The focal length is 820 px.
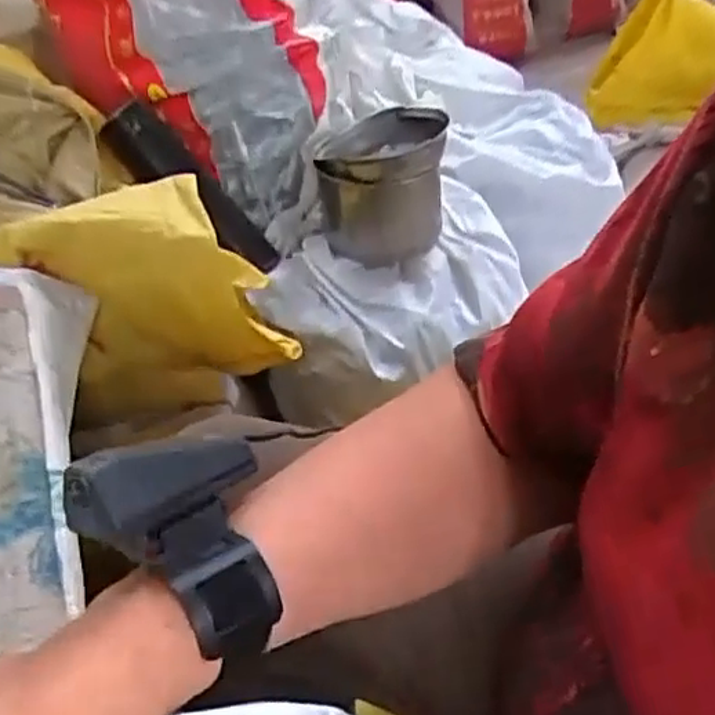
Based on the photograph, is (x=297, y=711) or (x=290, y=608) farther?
(x=297, y=711)

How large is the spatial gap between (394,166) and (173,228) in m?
0.284

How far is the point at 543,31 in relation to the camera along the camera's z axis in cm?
271.5

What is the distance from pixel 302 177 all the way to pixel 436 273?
222mm

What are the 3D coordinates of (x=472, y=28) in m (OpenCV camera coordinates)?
(0.350, -0.982, 2.534)

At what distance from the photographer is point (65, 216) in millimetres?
665

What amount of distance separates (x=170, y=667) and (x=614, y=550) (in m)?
0.159

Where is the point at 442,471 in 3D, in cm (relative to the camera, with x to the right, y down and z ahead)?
(3.5, 4.8, 33.7)

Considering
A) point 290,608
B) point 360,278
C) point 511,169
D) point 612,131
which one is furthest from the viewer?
point 612,131

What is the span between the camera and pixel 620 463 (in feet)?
0.840

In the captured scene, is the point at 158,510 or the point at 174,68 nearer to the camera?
the point at 158,510

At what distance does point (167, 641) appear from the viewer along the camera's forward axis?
287 millimetres

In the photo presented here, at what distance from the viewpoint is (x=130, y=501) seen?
290mm

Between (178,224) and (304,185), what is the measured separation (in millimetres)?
378

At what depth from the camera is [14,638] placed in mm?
368

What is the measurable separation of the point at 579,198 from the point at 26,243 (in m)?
0.809

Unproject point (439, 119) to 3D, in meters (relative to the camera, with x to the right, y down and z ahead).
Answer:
(0.090, -0.254, 0.903)

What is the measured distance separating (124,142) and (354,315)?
309mm

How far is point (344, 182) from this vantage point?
0.864 metres

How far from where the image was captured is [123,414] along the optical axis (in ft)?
2.564

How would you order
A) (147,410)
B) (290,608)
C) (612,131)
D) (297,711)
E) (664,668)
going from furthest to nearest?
(612,131)
(147,410)
(297,711)
(290,608)
(664,668)

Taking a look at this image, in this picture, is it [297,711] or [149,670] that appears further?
[297,711]

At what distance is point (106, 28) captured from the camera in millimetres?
871
